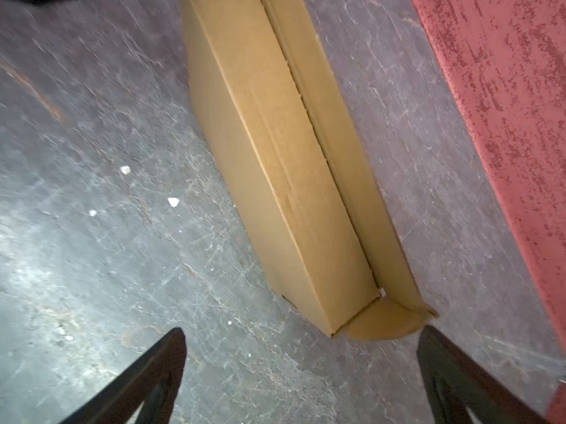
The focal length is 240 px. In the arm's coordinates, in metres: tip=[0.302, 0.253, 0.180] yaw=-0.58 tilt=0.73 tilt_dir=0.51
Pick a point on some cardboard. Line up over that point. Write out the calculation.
Cardboard: at (315, 218)
Spot straight below the gripper: (233, 284)
Error right in the picture ≈ 0.022 m
Error up in the picture ≈ 0.049 m
Picture right, in the arm's axes = (cos(yaw), sin(yaw)) = (cos(-0.58), sin(-0.58)) = (0.836, -0.548)
Picture up, in the arm's axes = (-sin(yaw), cos(yaw)) = (0.548, 0.836)
Move = error right · picture right + error up · picture up = 0.022 · (0.836, -0.548) + 0.049 · (0.548, 0.836) = (0.045, 0.029) m
Target = tip + move = (0.302, 0.253) + (0.045, 0.029) = (0.347, 0.282) m
Length of the move = √(0.045² + 0.029²) = 0.054 m
Lined up before moving (within 0.02 m)? 0.054 ≥ 0.02, so no
